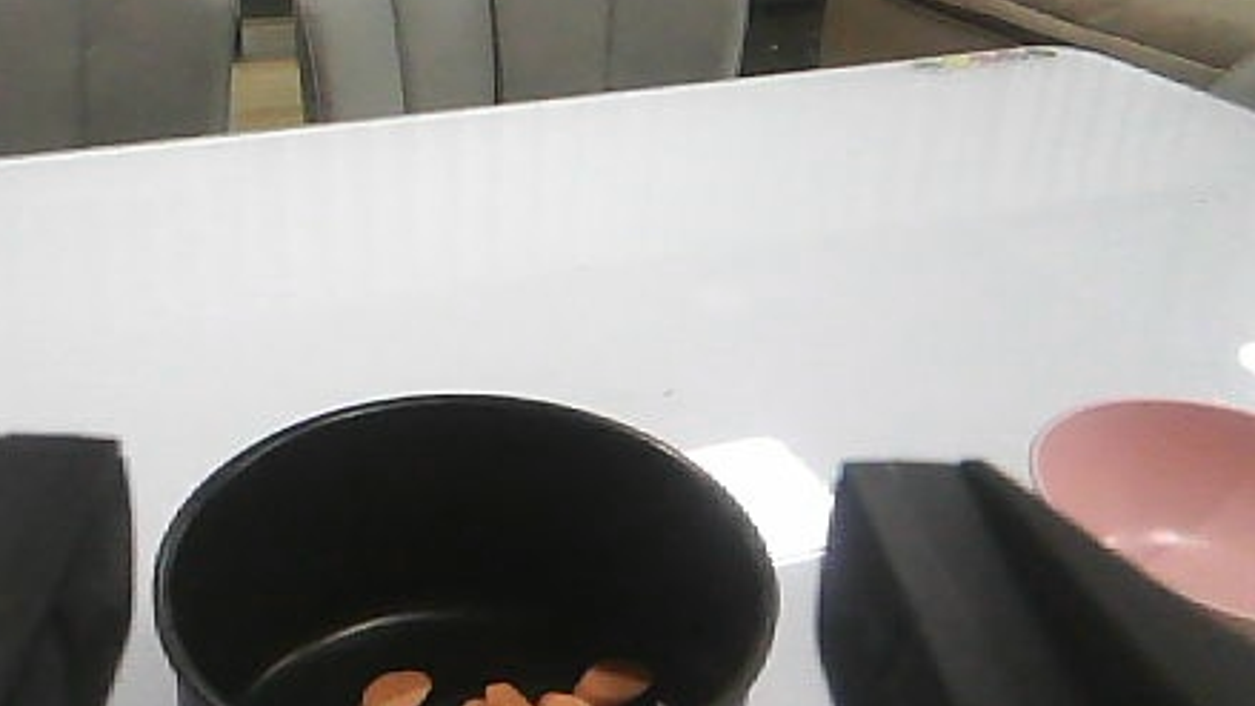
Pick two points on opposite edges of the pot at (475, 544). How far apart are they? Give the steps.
True span ~ 14.0 cm
Edge pixels: (178, 677), (756, 677)
Span in pixels = 756 - 178 = 578 px
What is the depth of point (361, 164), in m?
0.867
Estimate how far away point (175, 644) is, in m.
0.348
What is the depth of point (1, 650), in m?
0.083
